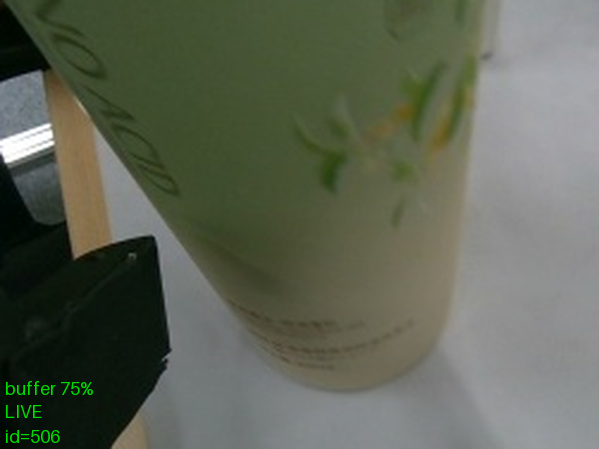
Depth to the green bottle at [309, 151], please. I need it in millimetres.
About 86 mm.

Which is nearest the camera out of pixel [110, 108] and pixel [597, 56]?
Pixel [110, 108].

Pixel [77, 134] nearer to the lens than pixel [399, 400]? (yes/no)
No.

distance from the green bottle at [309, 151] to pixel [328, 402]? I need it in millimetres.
About 117 mm.

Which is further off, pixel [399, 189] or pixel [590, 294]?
Pixel [590, 294].

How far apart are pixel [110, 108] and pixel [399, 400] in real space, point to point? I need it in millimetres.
About 132 mm.

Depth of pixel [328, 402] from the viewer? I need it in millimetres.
About 178 mm.

